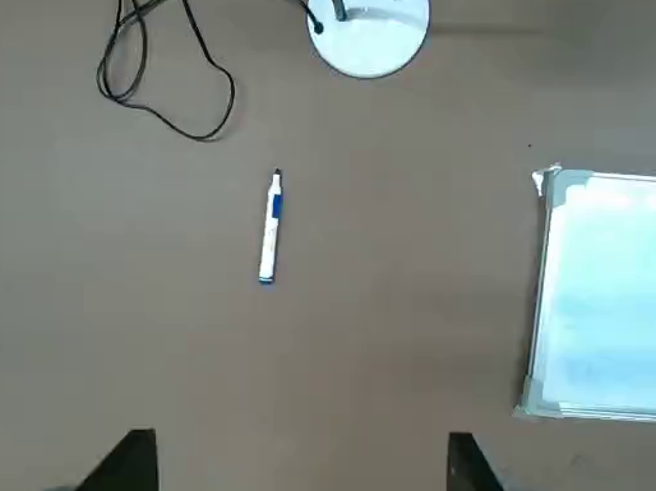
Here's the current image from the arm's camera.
Tell me if the marker is further right than the fingers. (yes/no) no
